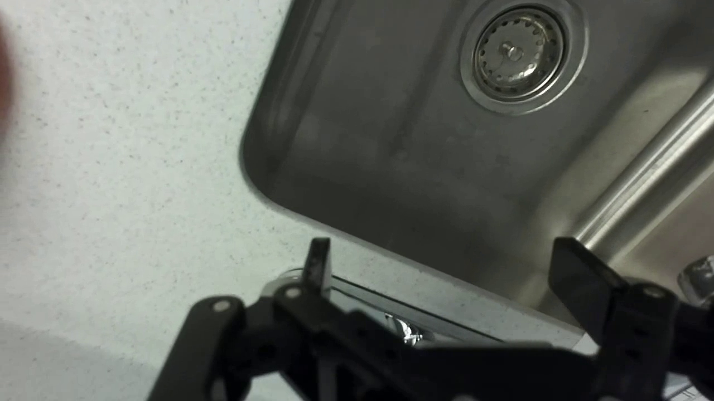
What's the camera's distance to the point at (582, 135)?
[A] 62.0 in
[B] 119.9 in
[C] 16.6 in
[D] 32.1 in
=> C
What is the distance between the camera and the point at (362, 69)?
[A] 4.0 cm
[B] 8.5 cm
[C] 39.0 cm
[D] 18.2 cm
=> C
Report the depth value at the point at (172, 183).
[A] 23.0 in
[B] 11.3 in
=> B
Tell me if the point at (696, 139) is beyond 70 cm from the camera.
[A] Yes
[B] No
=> B
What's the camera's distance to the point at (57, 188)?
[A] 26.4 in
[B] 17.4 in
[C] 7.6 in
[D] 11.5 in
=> D
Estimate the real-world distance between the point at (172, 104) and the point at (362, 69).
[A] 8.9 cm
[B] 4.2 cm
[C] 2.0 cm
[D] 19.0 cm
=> D
